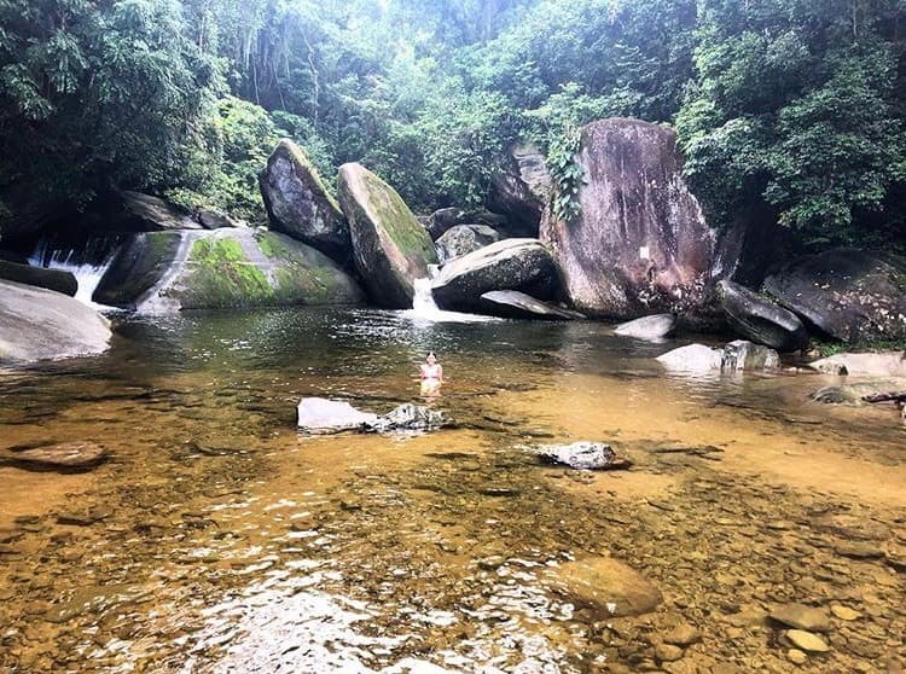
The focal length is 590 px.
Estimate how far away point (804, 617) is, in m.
2.697
